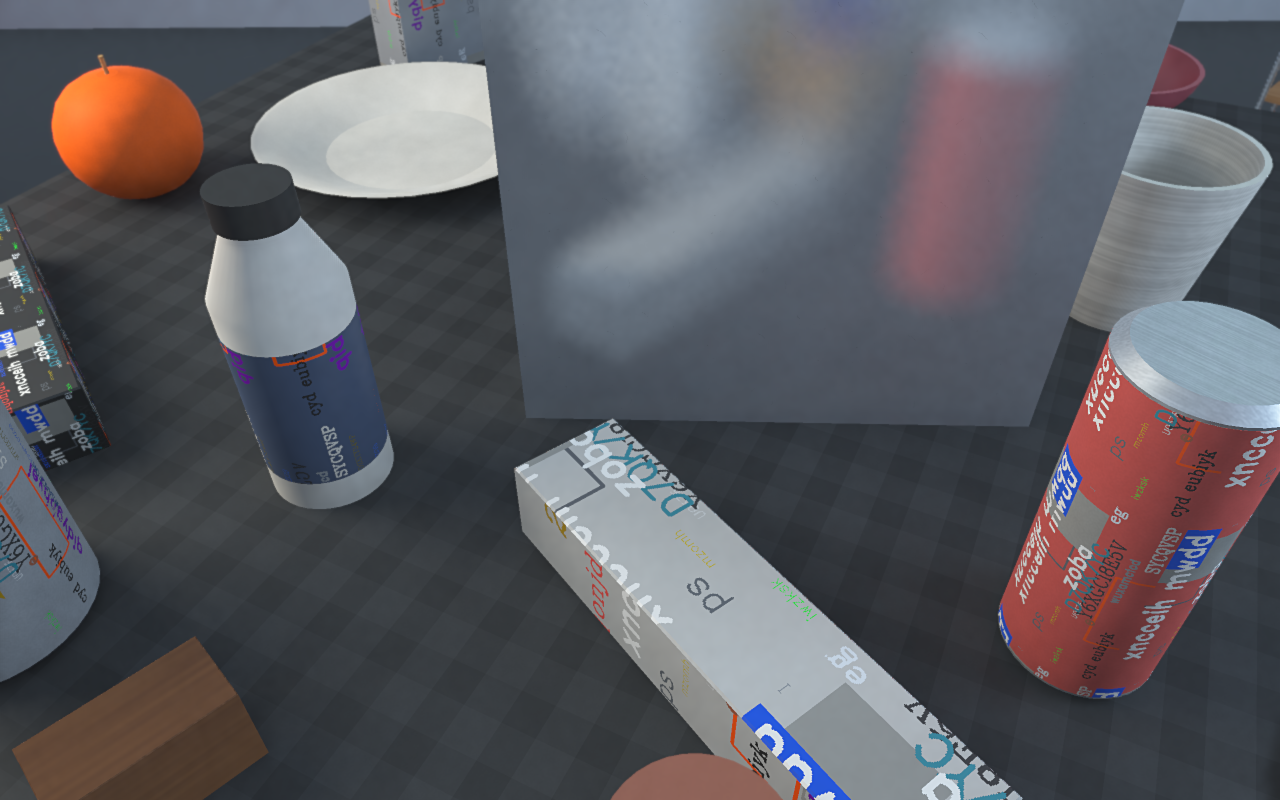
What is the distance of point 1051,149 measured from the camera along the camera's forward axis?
33.9 centimetres

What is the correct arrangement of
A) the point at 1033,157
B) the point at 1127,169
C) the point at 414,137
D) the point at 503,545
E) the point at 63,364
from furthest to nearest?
the point at 414,137 → the point at 1127,169 → the point at 63,364 → the point at 503,545 → the point at 1033,157

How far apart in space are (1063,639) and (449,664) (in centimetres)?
20.9

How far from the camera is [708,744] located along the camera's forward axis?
1.020 ft

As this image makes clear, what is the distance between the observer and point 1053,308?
0.384m

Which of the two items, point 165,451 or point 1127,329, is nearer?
point 1127,329

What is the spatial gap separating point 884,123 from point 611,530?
6.80 inches

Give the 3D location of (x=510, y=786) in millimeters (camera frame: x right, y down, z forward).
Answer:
(-41, 124, 303)

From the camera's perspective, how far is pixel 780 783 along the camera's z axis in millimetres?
277

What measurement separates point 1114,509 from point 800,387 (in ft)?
0.536

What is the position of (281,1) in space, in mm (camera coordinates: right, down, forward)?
(-1197, -1331, 3166)

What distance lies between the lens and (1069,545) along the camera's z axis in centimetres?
29.1

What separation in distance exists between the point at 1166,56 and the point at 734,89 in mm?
499

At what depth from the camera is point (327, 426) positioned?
366mm

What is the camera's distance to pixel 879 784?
0.264 meters

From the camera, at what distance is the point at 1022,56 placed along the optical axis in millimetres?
317

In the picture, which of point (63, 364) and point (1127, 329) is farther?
point (63, 364)

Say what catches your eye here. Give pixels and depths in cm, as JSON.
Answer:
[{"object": "bottle", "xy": [293, 341], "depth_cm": 33.7}, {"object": "can", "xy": [1146, 495], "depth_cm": 26.2}]
